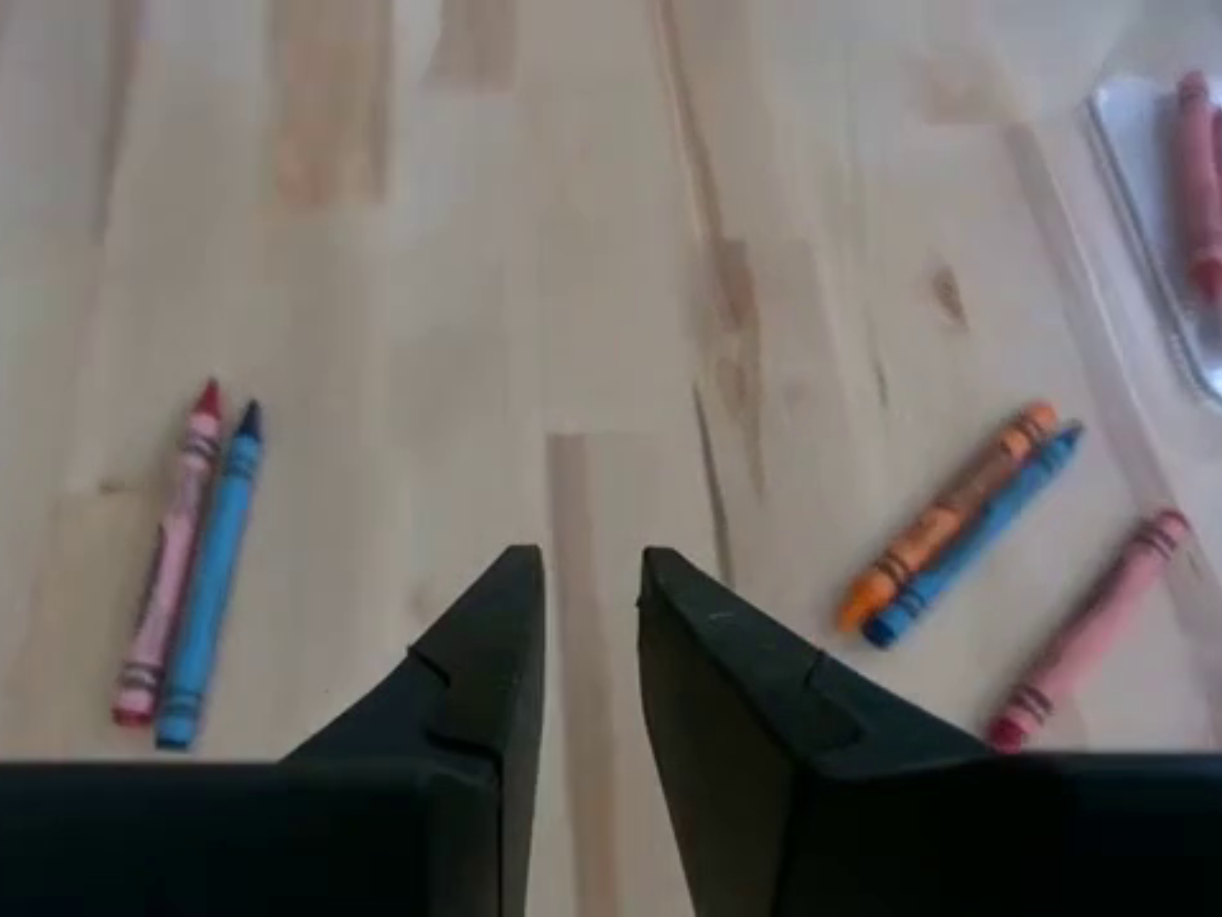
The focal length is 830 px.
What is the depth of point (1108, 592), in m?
0.22
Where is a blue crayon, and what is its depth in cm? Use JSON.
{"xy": [892, 622], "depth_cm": 20.8}
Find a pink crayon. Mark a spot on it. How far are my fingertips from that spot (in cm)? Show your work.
Where the fingertips would meet: at (604, 593), depth ≈ 10.9 cm
Pink crayon: at (179, 526), depth ≈ 21.1 cm
Ahead = object depth - fingertip depth = 21.1 - 10.9 = 10.2 cm
Right of the fingertips ≈ -9.8 cm
Down from the fingertips ≈ 0.0 cm
Distance = √(ahead² + right² + down²) = √(10.2² + (-9.8)² + 0.0²) = 14.1 cm
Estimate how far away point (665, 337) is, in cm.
24.5
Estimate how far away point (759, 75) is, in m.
0.29
